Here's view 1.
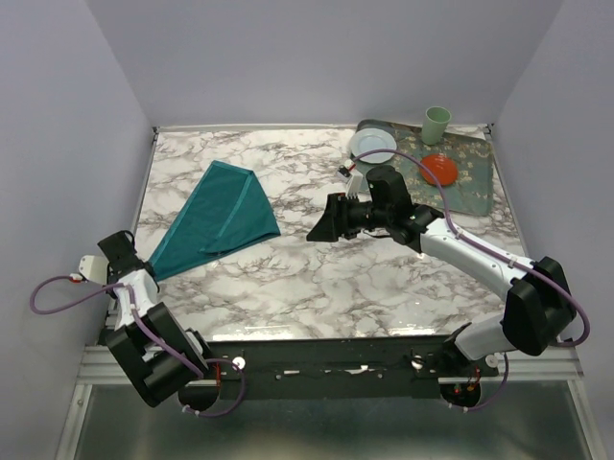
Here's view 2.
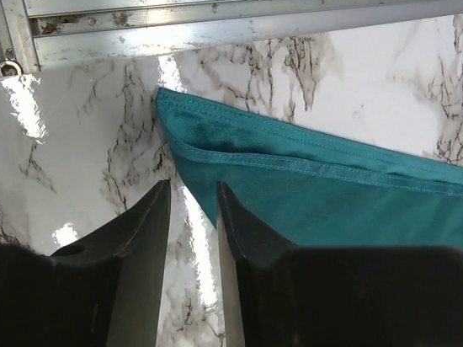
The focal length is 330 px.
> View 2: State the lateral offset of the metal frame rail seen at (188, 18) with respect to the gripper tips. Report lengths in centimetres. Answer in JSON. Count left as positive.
{"left_cm": 0.3}
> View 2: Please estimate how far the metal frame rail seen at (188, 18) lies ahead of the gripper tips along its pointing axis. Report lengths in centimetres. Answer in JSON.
{"answer_cm": 8.7}
